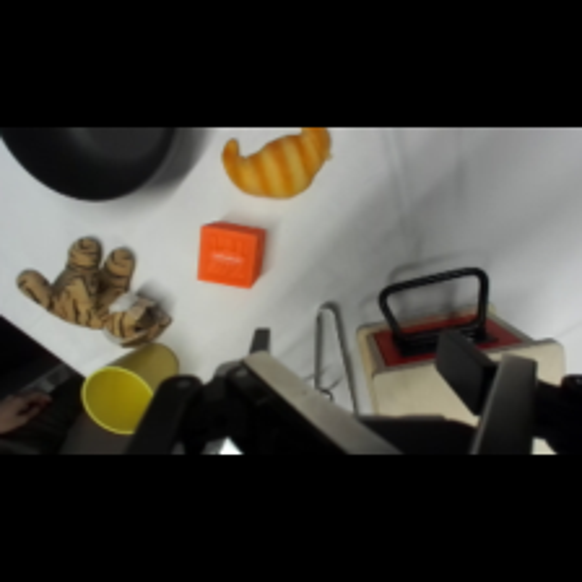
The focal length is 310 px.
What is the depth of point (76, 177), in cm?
30.7
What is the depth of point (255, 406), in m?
0.096
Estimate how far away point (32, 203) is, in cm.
35.5
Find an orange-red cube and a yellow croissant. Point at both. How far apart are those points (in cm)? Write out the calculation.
Orange-red cube: at (232, 255), depth ≈ 30.9 cm
Yellow croissant: at (287, 167), depth ≈ 30.1 cm
Gap across the image ≈ 10.0 cm
Depth gap = 30.9 - 30.1 = 0.8 cm
Total distance = sqrt(gap across the image^2 + depth gap^2) = sqrt(10.0^2 + 0.8^2) = 10.0 cm
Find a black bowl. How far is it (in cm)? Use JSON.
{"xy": [94, 164], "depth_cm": 32.3}
